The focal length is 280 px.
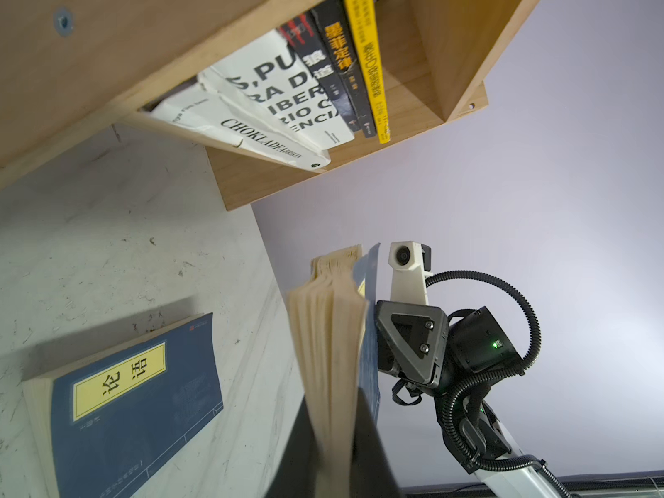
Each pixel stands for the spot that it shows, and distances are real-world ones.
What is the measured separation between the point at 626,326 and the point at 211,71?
0.82 meters

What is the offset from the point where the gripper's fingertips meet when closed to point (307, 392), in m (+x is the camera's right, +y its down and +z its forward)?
(-0.007, -0.013, -0.018)

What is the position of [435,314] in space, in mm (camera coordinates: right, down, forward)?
(98, 58, 265)

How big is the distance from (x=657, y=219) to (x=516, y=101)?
1.096 feet

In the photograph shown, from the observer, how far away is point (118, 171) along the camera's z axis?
353mm

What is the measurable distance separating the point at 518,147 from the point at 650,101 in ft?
0.70

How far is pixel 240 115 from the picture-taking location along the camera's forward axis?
0.17 meters

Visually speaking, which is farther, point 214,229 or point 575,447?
point 575,447

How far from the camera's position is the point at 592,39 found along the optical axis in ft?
1.63

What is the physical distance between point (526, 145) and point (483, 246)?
8.07 inches

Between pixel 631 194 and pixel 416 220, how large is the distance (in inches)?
15.55

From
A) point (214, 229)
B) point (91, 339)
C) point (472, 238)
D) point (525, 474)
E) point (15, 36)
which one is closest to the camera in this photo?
point (15, 36)

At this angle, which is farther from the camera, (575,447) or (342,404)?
(575,447)

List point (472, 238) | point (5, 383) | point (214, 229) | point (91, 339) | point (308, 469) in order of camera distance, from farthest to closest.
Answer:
point (472, 238)
point (214, 229)
point (91, 339)
point (5, 383)
point (308, 469)

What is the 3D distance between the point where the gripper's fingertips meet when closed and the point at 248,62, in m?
0.14

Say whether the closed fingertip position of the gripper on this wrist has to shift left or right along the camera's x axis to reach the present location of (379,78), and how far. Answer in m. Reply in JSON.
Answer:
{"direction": "right", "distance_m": 0.029}

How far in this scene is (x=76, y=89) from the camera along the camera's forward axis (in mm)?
121

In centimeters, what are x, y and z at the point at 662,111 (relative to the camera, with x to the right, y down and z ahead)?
(59.1, -23.1, 49.0)

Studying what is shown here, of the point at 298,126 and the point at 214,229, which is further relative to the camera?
the point at 214,229

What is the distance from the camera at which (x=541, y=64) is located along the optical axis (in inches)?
20.56

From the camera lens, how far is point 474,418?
321 millimetres

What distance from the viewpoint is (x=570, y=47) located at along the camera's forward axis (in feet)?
1.66

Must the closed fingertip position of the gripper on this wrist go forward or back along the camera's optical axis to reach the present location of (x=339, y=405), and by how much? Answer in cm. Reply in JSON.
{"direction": "back", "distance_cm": 2.2}

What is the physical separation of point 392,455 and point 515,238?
0.61 m

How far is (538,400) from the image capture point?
63.3 centimetres

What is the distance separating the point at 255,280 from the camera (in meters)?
0.58

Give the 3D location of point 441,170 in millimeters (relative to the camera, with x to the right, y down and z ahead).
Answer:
(236, -159, 599)
